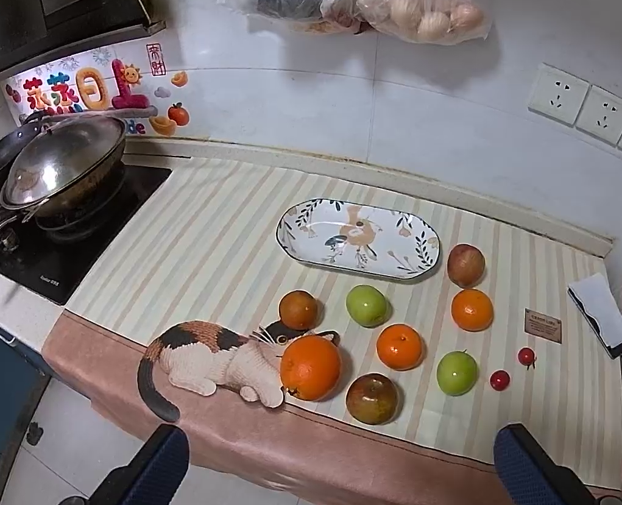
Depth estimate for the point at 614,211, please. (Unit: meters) 0.553 m
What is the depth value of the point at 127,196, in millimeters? 780 mm
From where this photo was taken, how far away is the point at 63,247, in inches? 27.0 in
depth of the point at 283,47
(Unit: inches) 23.9 in
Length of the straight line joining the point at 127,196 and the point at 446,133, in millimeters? 680 mm
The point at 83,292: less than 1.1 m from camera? Yes
